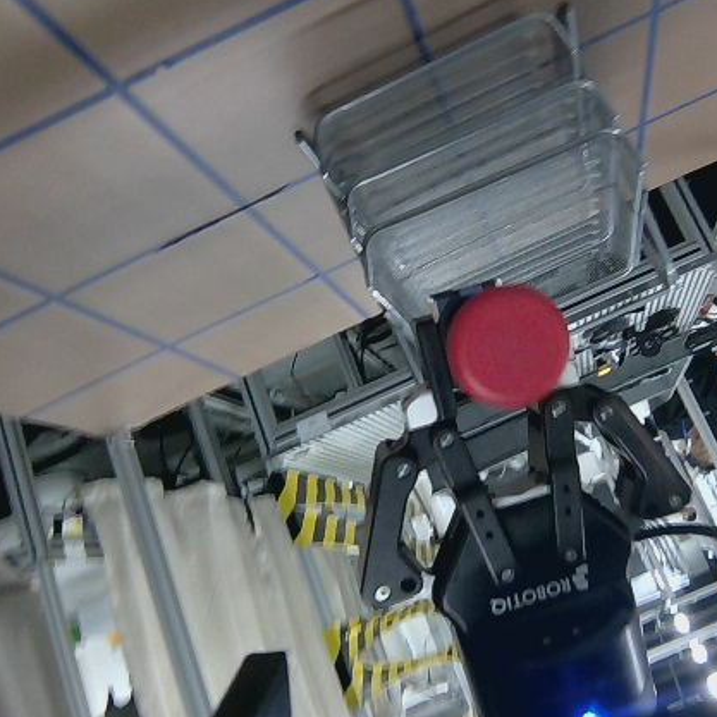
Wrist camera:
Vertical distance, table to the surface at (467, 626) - 47.2 centimetres.
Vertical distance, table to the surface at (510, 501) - 43.2 centimetres.
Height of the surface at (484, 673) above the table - 49.1 centimetres.
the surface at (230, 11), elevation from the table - 0.0 centimetres.
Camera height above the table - 45.9 centimetres.
